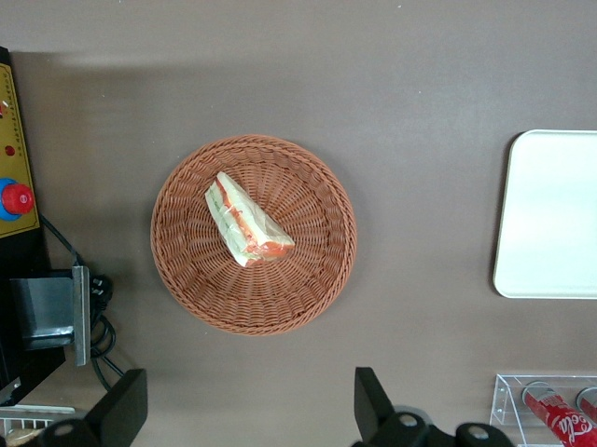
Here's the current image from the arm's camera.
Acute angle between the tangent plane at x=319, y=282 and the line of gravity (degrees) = 36°
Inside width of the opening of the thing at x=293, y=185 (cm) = 27.3 cm
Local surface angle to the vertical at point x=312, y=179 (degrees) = 29°
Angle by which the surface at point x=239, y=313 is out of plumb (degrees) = 39°
